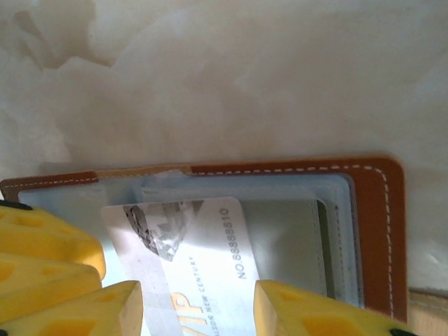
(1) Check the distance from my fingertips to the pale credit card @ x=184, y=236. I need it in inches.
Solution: 0.8
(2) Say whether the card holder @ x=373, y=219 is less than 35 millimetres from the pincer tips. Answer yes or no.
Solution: no
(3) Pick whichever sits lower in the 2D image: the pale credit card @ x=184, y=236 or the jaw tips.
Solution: the jaw tips
